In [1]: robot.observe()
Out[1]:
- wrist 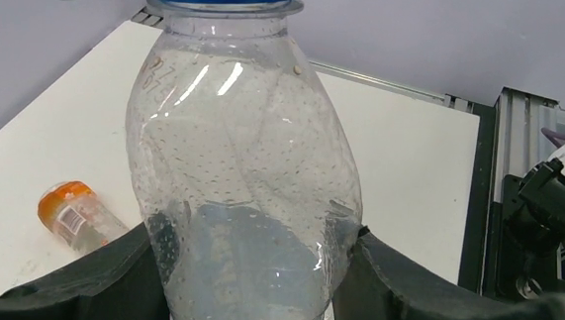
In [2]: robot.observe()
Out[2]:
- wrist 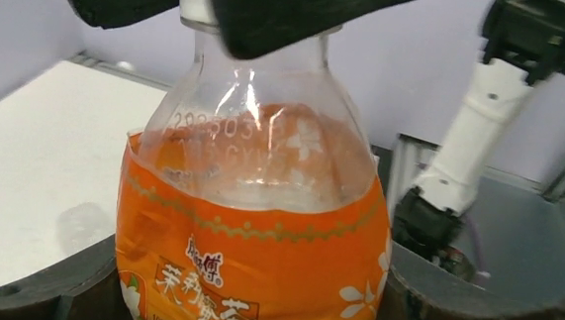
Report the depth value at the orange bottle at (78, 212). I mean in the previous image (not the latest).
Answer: 49.7 cm
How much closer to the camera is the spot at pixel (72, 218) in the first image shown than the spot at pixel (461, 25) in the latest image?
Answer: 22.2 cm
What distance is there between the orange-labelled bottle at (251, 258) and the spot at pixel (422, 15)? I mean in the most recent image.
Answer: 74.3 cm
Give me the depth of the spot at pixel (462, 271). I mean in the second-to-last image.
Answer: 53.8 cm
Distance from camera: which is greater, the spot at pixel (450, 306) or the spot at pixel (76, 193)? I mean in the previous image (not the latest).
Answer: The spot at pixel (76, 193)
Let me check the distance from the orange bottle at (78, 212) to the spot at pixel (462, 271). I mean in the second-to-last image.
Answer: 47.4 cm
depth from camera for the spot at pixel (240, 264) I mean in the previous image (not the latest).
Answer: 9.6 cm
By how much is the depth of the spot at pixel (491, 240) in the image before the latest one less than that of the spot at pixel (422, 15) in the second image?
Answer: 15.8 cm
